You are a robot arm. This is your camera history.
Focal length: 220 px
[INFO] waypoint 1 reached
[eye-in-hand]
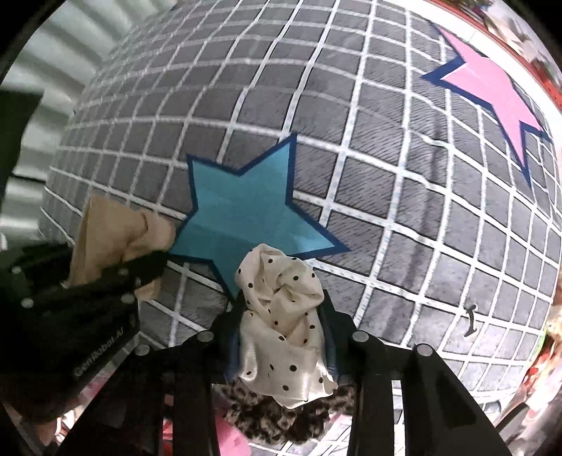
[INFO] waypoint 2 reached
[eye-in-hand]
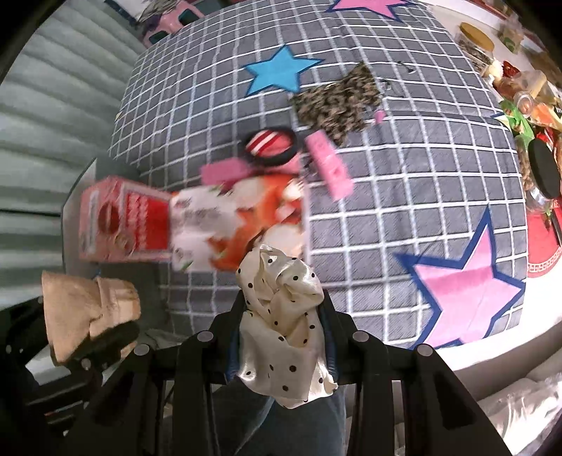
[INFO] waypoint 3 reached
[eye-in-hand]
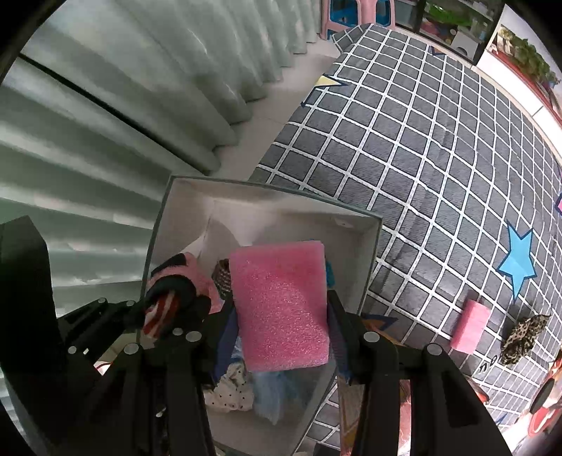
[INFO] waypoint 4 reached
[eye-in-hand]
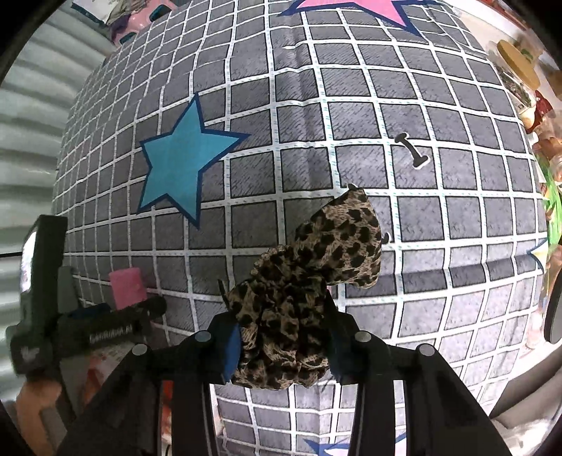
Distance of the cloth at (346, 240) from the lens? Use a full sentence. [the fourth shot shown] The distance between the camera and the cloth at (346, 240) comes out to 9.8 centimeters.
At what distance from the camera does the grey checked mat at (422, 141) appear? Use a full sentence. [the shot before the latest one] Seen from the camera, the grey checked mat at (422, 141) lies at a depth of 23.1 centimeters.
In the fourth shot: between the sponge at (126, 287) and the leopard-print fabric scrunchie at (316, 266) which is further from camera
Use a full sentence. Given the sponge at (126, 287) and the leopard-print fabric scrunchie at (316, 266), the farther one from the lens is the sponge.
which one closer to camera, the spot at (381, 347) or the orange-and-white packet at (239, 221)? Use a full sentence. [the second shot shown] From the camera's viewpoint, the closer of the spot at (381, 347) and the orange-and-white packet at (239, 221) is the spot at (381, 347).
